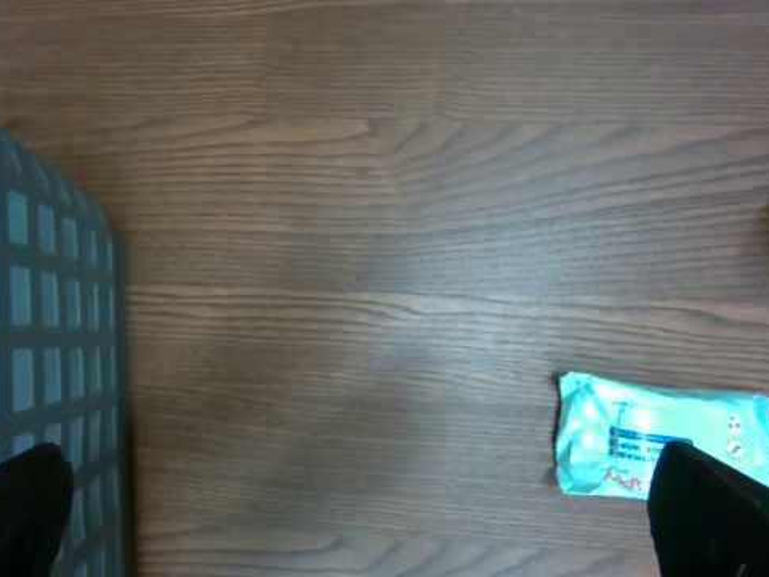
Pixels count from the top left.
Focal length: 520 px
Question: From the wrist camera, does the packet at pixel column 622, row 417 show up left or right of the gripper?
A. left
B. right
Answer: B

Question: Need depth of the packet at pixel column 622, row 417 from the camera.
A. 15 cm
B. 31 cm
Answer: B

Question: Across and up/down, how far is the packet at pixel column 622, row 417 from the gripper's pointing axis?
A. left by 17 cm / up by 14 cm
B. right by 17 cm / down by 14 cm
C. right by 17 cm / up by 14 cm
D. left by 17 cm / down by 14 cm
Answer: B

